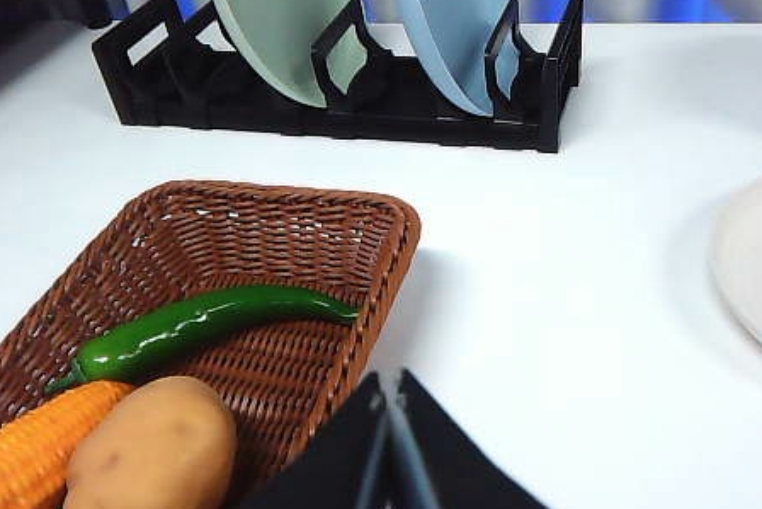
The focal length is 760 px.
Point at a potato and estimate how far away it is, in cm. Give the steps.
Position in the image: (150, 472)
Edges: (72, 457), (233, 457)
Apparent size = 233 - 72 = 161 px
Real size ≈ 7.1 cm
Distance from the camera = focal length * real size / apparent size = 760 * 7.1 / 161 = 33.5 cm
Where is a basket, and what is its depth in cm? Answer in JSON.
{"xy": [184, 239], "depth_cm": 50.6}
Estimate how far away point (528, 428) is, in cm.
40.4
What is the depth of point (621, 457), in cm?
38.4
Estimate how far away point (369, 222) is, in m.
0.466
